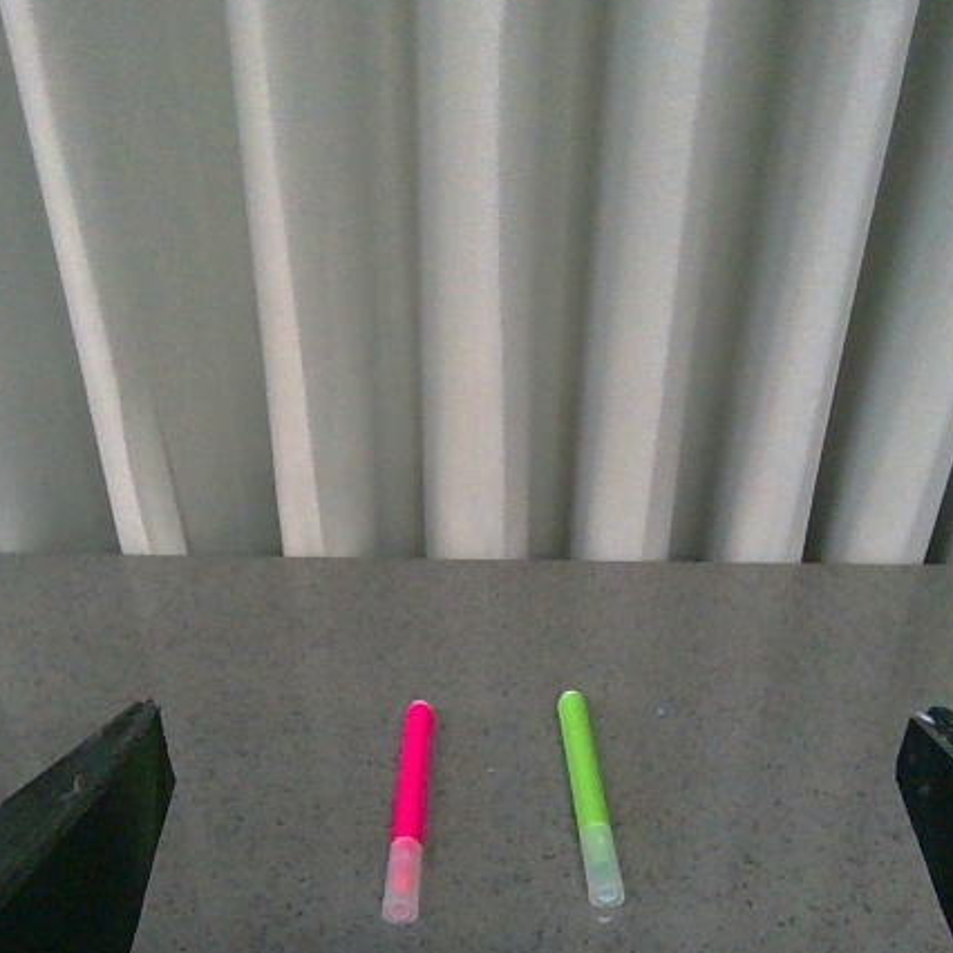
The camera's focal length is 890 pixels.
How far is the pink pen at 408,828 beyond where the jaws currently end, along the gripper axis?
about 21.5 cm
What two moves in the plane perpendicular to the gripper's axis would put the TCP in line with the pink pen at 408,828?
2.6 cm left and 25.9 cm down
